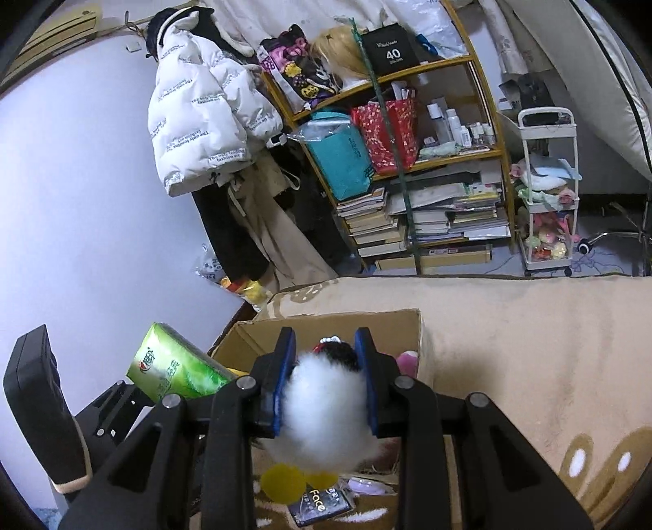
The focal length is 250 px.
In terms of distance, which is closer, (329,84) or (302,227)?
(329,84)

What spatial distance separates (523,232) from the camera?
0.739m

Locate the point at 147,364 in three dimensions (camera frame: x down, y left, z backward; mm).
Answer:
(64, 122, -132)

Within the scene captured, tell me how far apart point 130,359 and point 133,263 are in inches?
16.61

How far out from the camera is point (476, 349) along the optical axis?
0.831 feet

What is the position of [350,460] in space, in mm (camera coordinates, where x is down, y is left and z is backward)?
(73, -10, -77)

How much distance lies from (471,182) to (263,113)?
0.783m

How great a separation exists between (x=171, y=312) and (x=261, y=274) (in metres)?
0.468

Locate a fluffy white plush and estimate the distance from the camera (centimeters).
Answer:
(322, 412), 7.7 centimeters

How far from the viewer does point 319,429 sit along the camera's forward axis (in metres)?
0.076

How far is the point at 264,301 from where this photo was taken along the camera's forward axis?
45.48 inches

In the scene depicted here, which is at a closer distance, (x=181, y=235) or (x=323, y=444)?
(x=323, y=444)

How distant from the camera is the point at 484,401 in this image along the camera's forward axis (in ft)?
0.203

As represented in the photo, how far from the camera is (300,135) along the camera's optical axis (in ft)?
2.522

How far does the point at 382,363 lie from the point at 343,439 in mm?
33

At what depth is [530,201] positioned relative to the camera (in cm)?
53.2

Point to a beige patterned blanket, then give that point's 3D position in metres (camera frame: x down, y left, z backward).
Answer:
(530,347), at (0.090, -0.241, -0.212)

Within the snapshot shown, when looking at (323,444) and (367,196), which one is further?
(367,196)

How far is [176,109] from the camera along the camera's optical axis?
1.754 feet
